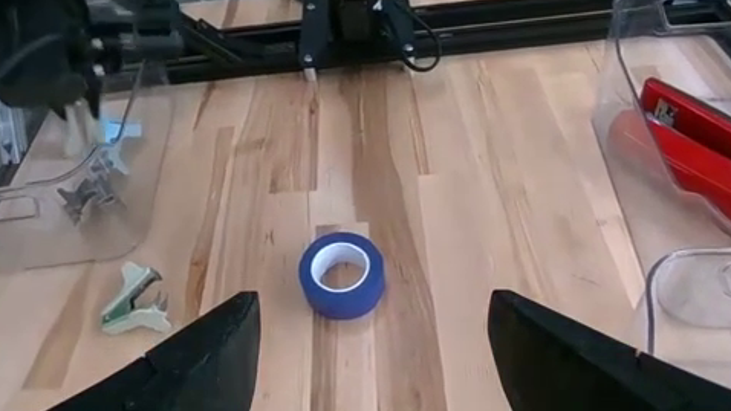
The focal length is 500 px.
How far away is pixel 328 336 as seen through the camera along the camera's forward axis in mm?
348

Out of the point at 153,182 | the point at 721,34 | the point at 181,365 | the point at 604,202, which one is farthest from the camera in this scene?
the point at 721,34

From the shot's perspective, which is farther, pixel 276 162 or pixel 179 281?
pixel 276 162

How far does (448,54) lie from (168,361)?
0.53 metres

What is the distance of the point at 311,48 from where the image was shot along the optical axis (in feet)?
1.76

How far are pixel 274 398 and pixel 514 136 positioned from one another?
0.31m

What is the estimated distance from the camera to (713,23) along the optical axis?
0.53 m

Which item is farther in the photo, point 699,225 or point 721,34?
point 721,34

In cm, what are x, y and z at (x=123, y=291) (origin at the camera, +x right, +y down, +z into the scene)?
(-18.4, 6.5, 36.1)

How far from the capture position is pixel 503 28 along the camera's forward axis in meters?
0.55

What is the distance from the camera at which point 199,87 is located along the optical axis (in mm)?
551

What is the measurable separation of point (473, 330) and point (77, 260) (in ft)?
1.08

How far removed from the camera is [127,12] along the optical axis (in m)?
0.35

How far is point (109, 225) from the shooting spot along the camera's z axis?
42.9cm

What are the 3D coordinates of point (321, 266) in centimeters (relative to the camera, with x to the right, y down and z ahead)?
(-3.3, 4.6, 37.1)

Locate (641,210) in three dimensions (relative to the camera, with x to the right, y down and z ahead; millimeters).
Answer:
(214, 4, 399)

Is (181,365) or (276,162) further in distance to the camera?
(276,162)

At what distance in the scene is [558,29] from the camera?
0.55 metres

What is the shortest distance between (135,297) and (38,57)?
0.580 feet

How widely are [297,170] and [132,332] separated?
7.72 inches

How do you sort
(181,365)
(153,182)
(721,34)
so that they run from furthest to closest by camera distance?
(721,34), (153,182), (181,365)

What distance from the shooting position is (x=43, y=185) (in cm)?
34.7

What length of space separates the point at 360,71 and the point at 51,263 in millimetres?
356
